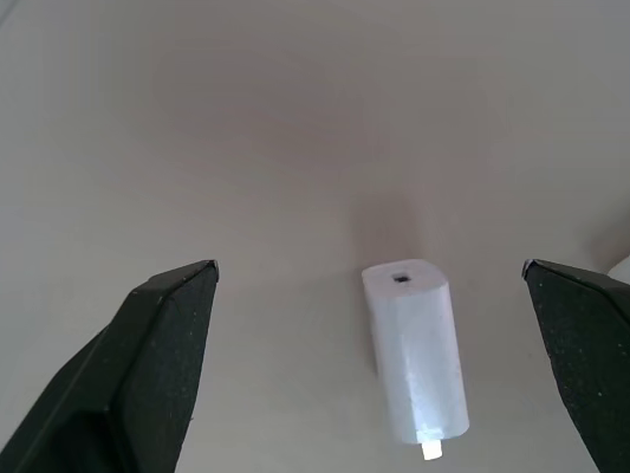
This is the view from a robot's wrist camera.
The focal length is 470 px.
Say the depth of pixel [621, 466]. 69 millimeters or so.
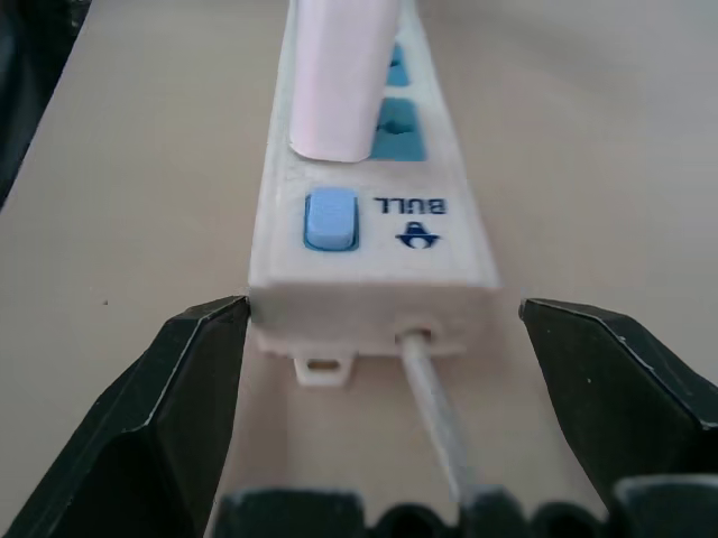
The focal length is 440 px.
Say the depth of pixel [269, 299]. 93 millimeters or so.
